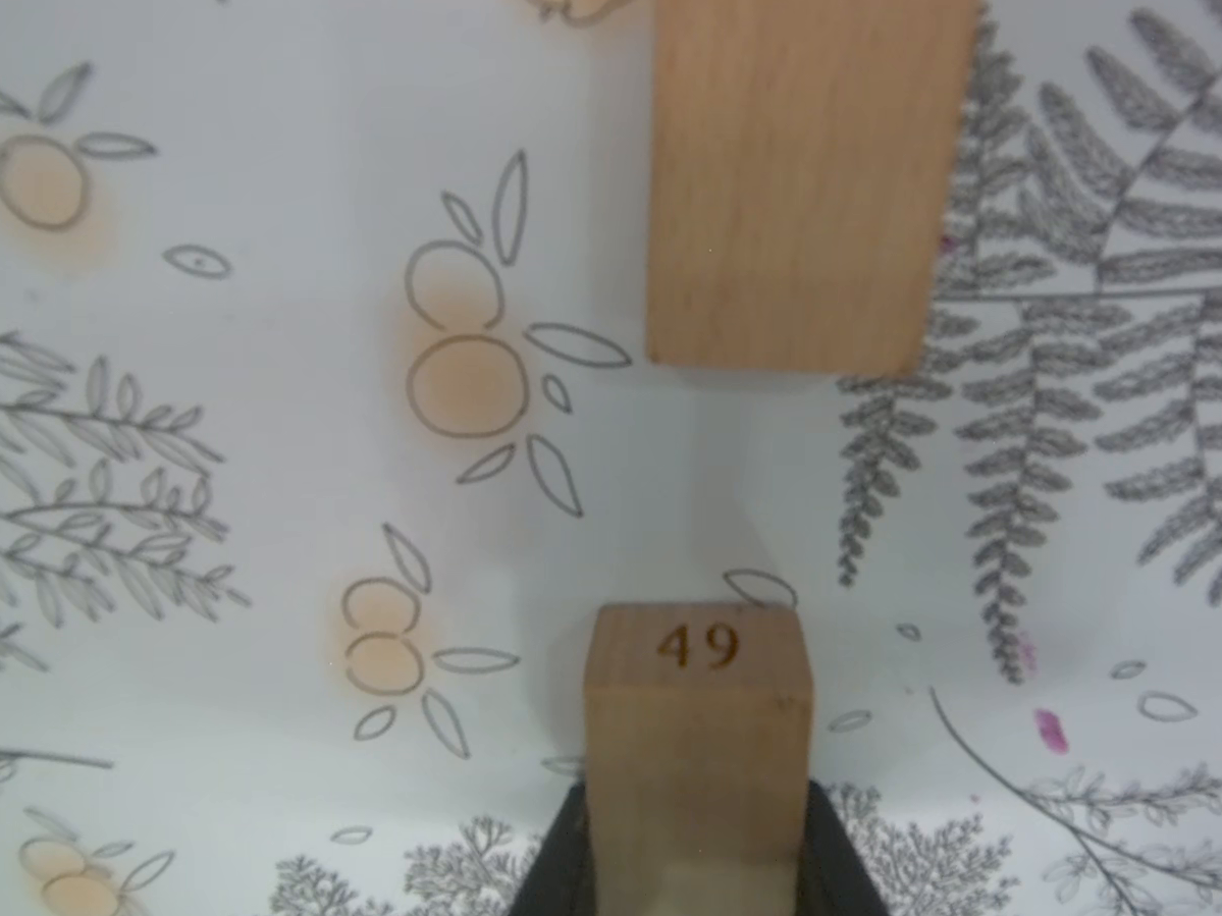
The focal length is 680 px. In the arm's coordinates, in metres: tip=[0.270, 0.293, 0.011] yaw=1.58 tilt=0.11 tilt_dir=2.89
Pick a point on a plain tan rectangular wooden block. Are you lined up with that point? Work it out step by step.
Plain tan rectangular wooden block: pixel (698, 672)
Where the gripper would land: (688, 819)
Gap right in the image ≈ 0.000 m
Gap up in the image ≈ 0.031 m
Image right, in the arm's axes = (cos(yaw), sin(yaw)) = (cos(1.58), sin(1.58)) = (-0.009, 1.000)
Image up, in the arm's axes = (-sin(yaw), cos(yaw)) = (-1.000, -0.009)
Move = gap right · image right + gap up · image up = 0.000 · (-0.009, 1.000) + 0.031 · (-1.000, -0.009) = (-0.031, 0.000) m
Goal = tip + move = (0.270, 0.293) + (-0.031, 0.000) = (0.239, 0.293) m
Length of the move = √((-0.031)² + 0.000²) = 0.031 m
Lined up (within 0.02 m)? 0.031 ≥ 0.02, so no
